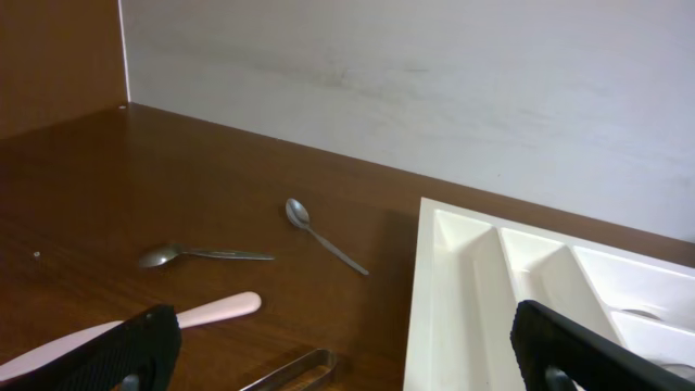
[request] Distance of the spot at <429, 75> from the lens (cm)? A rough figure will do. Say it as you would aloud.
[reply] Fifty-four centimetres.
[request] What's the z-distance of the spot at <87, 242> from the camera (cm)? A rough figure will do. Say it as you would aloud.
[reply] Thirty-four centimetres.
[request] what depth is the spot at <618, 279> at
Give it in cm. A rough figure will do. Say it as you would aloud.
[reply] Forty centimetres.
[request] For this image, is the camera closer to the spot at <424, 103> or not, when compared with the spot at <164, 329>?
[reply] No.
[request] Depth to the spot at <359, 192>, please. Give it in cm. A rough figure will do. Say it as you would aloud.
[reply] Fifty-two centimetres.
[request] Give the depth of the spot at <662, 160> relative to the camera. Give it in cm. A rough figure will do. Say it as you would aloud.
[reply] Fifty-one centimetres.
